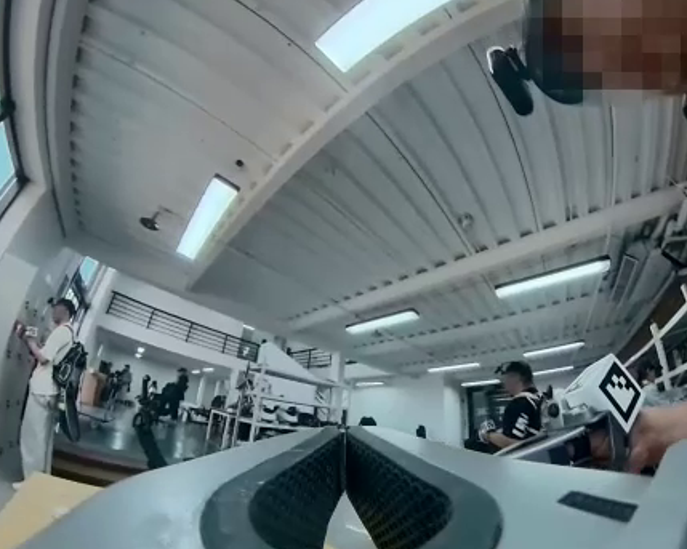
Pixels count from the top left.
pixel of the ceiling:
(300, 141)
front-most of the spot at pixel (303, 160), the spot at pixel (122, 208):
The spot at pixel (303, 160)
